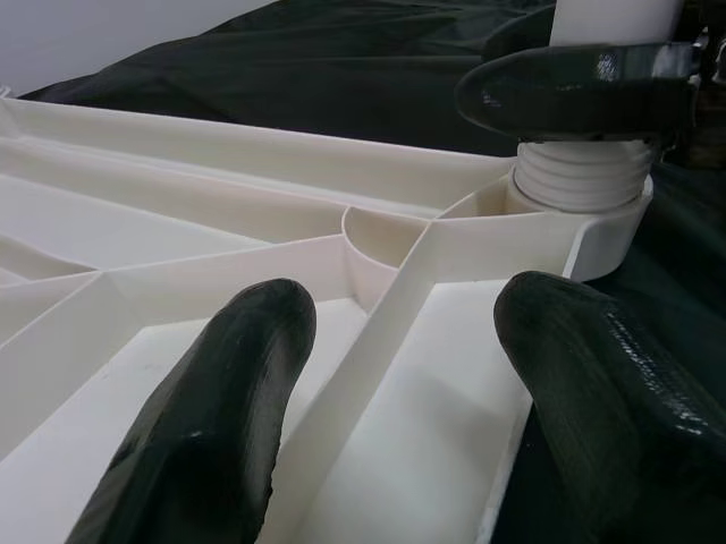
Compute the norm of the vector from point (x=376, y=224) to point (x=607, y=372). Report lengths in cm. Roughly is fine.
Around 13 centimeters.
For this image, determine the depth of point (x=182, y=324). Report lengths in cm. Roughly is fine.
Around 18 centimeters.
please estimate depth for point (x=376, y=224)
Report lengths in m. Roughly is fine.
Around 0.19 meters.
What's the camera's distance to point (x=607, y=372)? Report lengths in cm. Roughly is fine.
Around 6 centimeters.
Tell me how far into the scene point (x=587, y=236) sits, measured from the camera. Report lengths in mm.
Around 161 millimeters.
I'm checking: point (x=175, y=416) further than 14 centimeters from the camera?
No.
